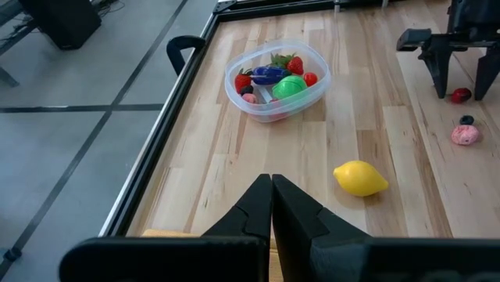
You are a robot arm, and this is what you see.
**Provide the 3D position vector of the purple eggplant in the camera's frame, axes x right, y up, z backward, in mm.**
(30, 126, -467)

